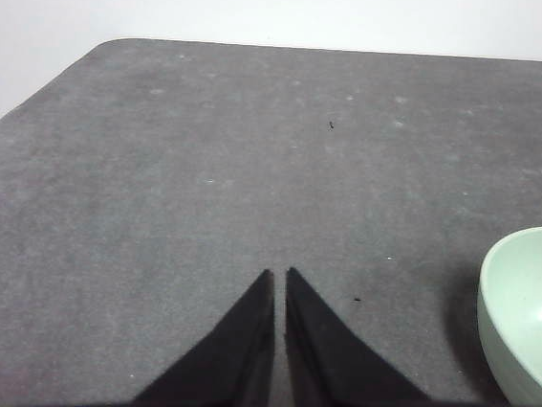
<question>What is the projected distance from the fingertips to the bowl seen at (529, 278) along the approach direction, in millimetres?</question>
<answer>111 mm</answer>
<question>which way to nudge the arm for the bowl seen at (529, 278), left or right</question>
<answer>right</answer>
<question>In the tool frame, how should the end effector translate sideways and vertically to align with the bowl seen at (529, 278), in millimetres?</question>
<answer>right: 142 mm / down: 71 mm</answer>
